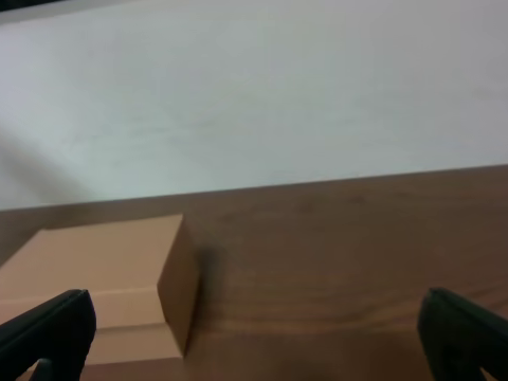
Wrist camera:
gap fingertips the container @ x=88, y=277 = 0.297 meters
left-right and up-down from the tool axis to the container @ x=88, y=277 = left 0.165 meters / down 0.148 meters
